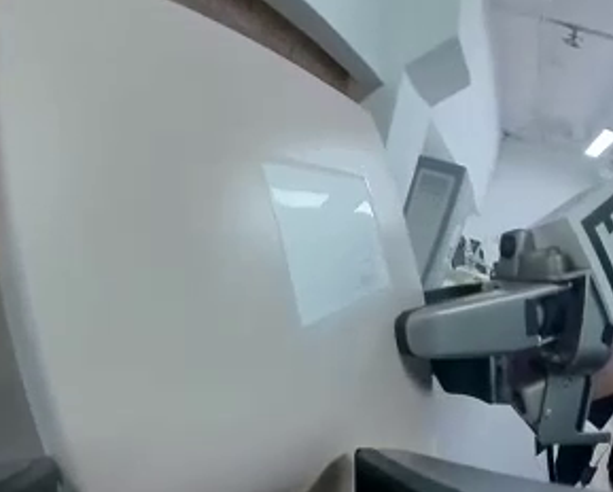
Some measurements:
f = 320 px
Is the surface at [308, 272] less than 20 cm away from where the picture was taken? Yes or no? yes
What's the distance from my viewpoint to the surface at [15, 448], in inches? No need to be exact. 6 in
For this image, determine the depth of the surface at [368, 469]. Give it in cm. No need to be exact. 7 cm
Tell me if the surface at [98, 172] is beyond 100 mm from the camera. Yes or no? no
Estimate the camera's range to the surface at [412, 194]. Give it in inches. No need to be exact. 16 in
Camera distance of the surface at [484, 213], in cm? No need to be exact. 475 cm
